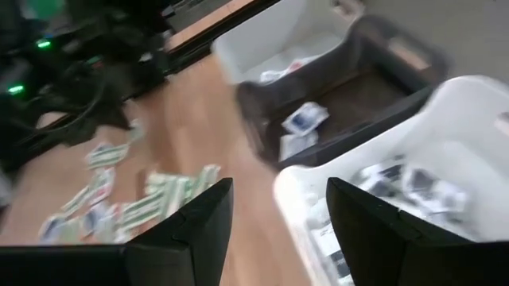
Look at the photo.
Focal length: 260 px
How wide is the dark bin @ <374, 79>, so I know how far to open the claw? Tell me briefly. Approximately 19.9 cm.
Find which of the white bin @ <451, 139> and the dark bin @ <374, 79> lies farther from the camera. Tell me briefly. The dark bin, by depth.
